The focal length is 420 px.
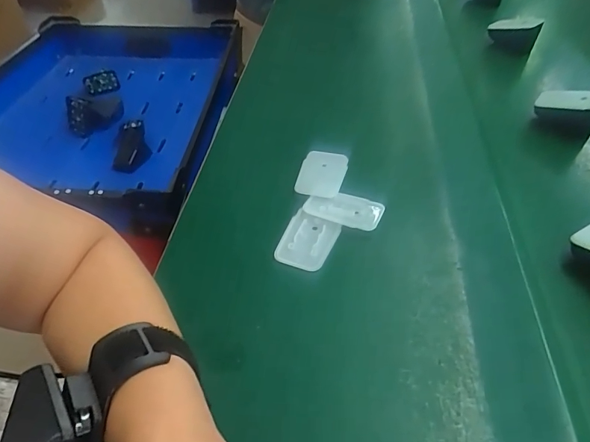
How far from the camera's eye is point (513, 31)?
567 millimetres

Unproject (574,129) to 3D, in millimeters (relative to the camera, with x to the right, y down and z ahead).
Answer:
(303, -99, 450)

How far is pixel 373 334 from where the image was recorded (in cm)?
29.8

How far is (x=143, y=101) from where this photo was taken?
2.911 feet

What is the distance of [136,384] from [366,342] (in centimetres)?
15.9

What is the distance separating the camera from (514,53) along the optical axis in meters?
0.600

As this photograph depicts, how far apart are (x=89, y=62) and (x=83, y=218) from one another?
0.796 meters

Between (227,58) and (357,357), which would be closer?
(357,357)

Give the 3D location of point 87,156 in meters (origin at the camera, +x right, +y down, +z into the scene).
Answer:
(-0.376, -0.117, 0.755)

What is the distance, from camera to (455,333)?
29.3 centimetres

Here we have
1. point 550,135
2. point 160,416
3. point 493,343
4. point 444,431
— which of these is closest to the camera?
point 160,416

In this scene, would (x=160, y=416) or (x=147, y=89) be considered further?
(x=147, y=89)

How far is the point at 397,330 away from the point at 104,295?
200mm

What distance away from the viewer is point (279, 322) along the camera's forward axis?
1.019 feet

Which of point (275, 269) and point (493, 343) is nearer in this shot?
point (493, 343)

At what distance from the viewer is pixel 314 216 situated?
373 millimetres

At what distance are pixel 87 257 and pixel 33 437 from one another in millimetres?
114

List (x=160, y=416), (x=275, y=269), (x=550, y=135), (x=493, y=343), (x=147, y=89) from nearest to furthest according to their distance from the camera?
(x=160, y=416)
(x=493, y=343)
(x=275, y=269)
(x=550, y=135)
(x=147, y=89)

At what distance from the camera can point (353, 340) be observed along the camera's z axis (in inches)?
11.72

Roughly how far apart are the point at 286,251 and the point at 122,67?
2.531 feet

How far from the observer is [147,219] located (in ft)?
1.837

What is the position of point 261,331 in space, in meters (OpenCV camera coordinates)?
(-0.024, 0.082, 0.307)

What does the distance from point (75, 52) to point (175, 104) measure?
0.295m
